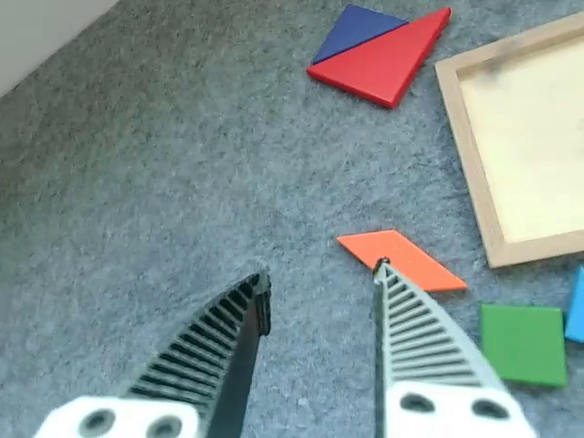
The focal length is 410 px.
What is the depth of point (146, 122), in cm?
33.9
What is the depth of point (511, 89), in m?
0.23
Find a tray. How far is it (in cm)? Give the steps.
Location: (465, 156)
Edge pixels: (508, 37), (566, 254)
Apparent size = sqrt((566 - 508)**2 + (254 - 37)**2) = 225 px
Real size ~ 12.1 cm
Distance = focal length * real size / apparent size = 410 * 12.1 / 225 = 22.0 cm
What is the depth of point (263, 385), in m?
0.25
